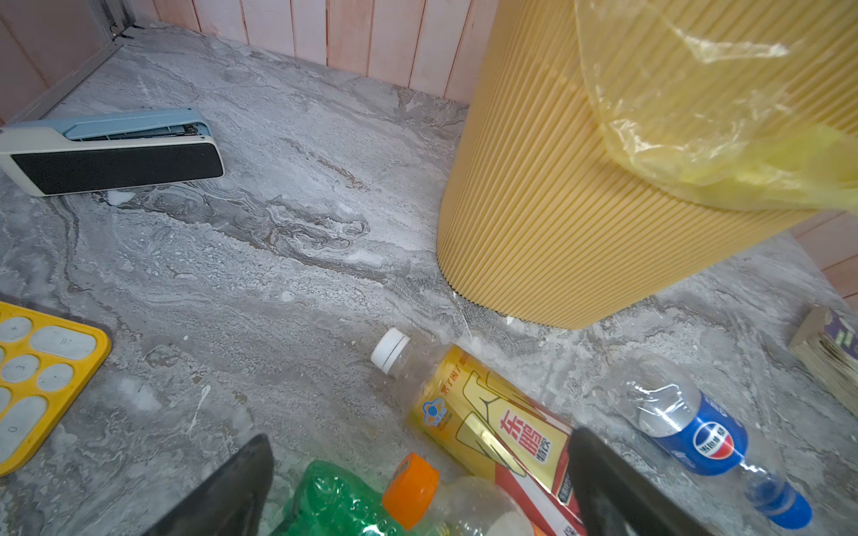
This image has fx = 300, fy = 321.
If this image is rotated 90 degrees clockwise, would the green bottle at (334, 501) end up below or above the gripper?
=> Above
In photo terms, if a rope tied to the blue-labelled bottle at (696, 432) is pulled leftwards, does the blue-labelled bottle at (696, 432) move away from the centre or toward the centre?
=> Toward the centre
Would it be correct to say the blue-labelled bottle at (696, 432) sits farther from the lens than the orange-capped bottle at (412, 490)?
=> Yes
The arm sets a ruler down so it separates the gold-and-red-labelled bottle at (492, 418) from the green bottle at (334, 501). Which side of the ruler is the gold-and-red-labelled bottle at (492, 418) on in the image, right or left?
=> Right
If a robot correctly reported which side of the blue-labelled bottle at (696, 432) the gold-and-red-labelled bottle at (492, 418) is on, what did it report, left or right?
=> Left
